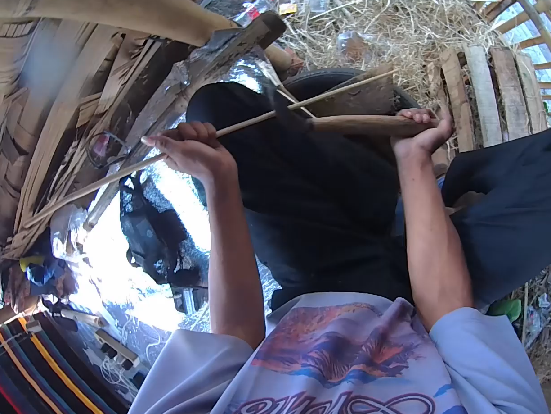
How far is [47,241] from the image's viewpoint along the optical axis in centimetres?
79.9

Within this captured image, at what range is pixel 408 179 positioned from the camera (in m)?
0.381

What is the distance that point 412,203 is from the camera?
36.6cm

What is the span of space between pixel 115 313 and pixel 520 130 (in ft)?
4.877

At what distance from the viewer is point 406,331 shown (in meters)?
0.281

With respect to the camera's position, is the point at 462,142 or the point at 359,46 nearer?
the point at 462,142

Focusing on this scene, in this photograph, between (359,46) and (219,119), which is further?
(359,46)

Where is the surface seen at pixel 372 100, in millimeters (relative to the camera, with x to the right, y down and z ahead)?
(223, -242, 572)

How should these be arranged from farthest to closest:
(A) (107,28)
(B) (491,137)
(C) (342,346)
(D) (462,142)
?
(D) (462,142), (B) (491,137), (A) (107,28), (C) (342,346)

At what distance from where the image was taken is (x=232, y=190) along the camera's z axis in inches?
14.68

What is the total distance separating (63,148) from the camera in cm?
51.1

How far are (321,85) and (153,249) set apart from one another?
1.922 feet

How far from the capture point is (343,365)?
247 mm

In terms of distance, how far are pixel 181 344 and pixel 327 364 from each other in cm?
17.7

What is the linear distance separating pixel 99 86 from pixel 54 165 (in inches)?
10.03

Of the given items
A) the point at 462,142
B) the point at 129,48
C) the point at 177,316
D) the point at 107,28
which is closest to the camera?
the point at 107,28

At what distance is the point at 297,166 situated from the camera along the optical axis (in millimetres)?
421

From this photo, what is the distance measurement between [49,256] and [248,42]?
3.333 feet

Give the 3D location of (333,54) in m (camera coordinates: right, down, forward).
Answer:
(0.205, -0.544, 0.863)

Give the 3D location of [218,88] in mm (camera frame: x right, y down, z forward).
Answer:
(-92, -186, 404)

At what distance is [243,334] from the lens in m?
0.334

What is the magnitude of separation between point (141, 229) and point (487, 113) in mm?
990

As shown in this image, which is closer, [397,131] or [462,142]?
[397,131]
